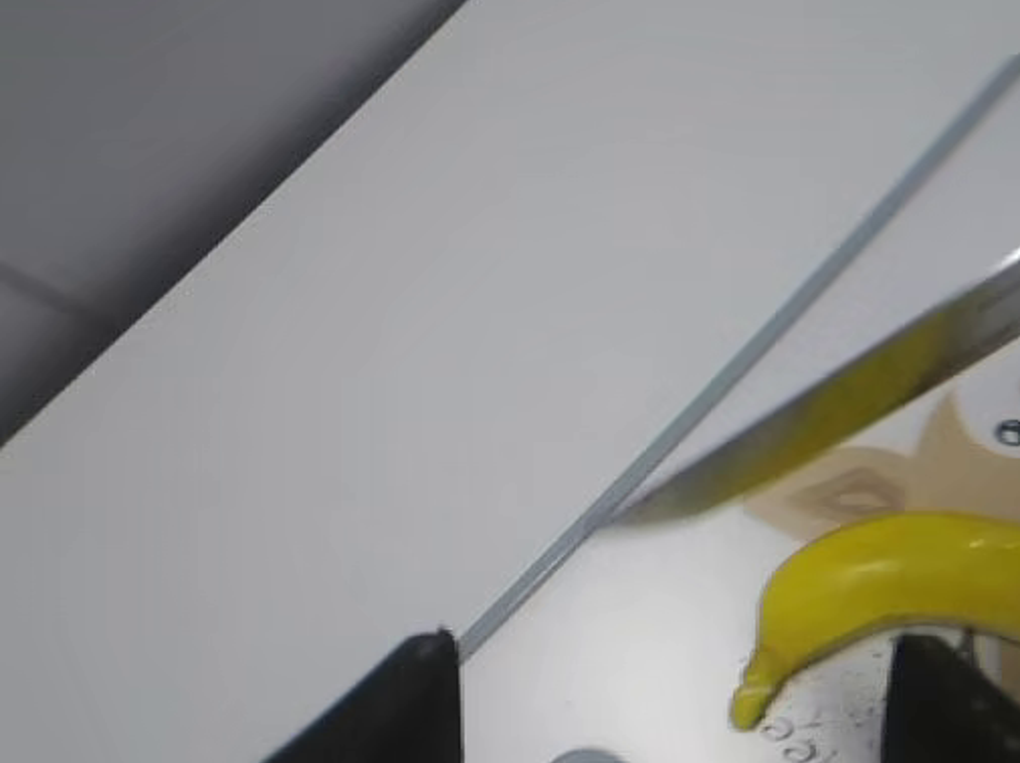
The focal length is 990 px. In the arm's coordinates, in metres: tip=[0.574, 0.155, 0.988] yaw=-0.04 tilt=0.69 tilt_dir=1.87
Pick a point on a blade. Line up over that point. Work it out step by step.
Blade: at (970, 315)
Where the gripper would land: (835, 733)
Offset right in the image ≈ 0.053 m
Offset up in the image ≈ 0.142 m
Image right, in the arm's axes = (cos(yaw), sin(yaw)) = (cos(-0.04), sin(-0.04)) = (0.999, -0.040)
Image up, in the arm's axes = (-sin(yaw), cos(yaw)) = (0.040, 0.999)
Move = offset right · image right + offset up · image up = 0.053 · (0.999, -0.040) + 0.142 · (0.040, 0.999) = (0.059, 0.140) m
Goal = tip + move = (0.574, 0.155) + (0.059, 0.140) = (0.633, 0.295) m
Distance to move = √(0.059² + 0.140²) = 0.152 m
Already lined up (within 0.02 m)? 0.152 ≥ 0.02, so no
